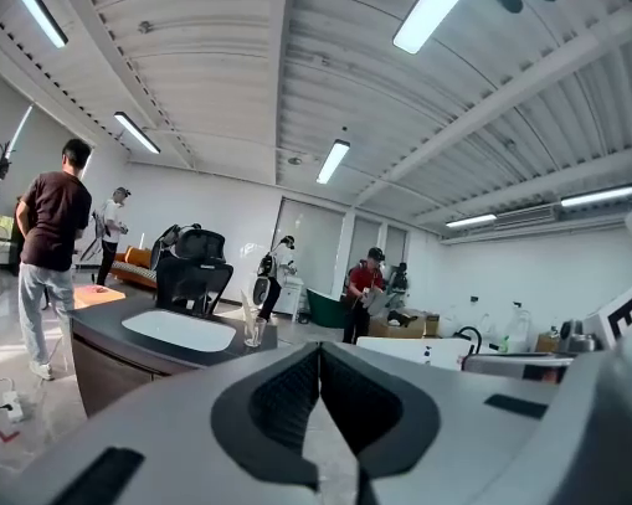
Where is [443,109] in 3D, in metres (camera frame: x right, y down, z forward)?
(1.327, -1.501, 1.437)

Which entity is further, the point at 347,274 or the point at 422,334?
the point at 347,274

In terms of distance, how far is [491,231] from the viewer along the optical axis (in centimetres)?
340.8

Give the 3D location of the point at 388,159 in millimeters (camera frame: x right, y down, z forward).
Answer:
(1093, -1428, 2577)

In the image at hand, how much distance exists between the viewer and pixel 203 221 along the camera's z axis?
3.67m

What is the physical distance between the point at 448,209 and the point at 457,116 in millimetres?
2262

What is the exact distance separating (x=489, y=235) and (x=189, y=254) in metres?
5.37

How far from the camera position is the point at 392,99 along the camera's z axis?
60.50 inches

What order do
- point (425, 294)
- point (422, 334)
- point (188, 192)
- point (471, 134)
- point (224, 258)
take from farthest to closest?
point (425, 294) > point (188, 192) > point (422, 334) > point (471, 134) > point (224, 258)

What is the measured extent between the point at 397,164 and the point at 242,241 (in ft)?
10.88

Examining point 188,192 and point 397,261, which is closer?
point 188,192

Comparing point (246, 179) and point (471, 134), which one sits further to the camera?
point (246, 179)

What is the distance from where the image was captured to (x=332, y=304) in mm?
3627

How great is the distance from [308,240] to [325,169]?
77.22 inches

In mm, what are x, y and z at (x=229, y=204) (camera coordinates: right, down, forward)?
(-1909, -1064, 3847)

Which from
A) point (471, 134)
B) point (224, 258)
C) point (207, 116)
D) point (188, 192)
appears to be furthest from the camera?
point (188, 192)

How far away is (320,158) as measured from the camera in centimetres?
262.3

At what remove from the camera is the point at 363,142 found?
233.1 centimetres

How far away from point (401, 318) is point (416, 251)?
8.680 ft

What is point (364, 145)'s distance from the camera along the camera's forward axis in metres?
2.40

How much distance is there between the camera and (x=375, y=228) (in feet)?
15.38

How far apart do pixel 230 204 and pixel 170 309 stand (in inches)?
138.93

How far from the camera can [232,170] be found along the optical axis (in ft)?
12.35
